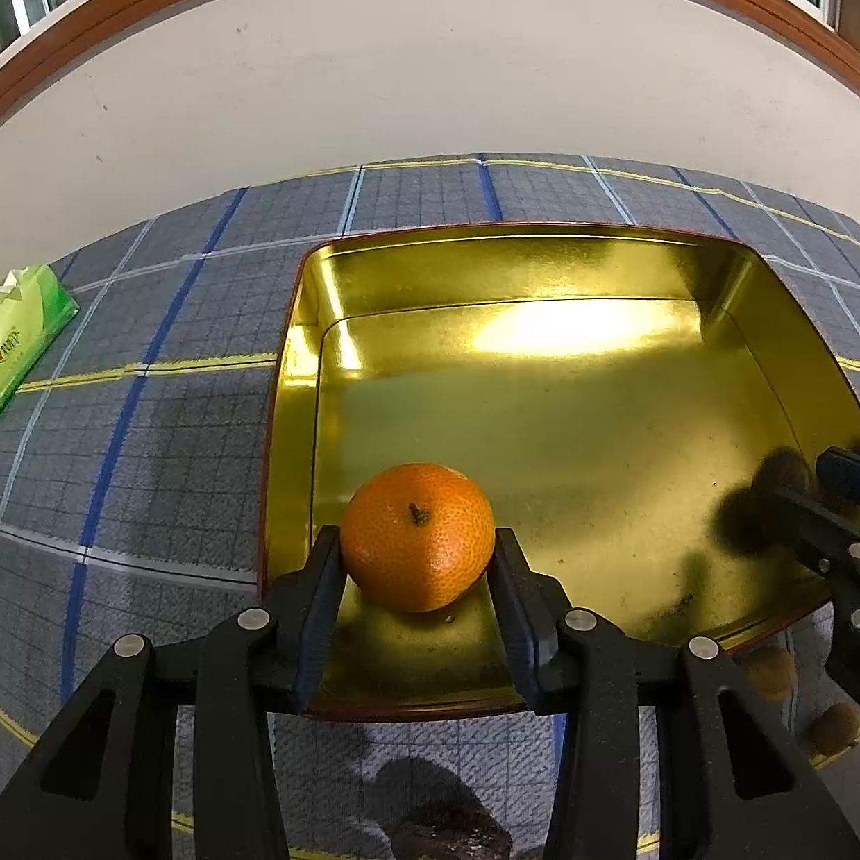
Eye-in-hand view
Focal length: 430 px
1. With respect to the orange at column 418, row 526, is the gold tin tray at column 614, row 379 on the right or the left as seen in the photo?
right
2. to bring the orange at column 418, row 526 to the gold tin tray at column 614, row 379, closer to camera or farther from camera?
farther
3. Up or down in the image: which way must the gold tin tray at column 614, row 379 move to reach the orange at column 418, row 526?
down
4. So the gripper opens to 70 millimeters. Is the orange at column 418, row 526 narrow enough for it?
yes
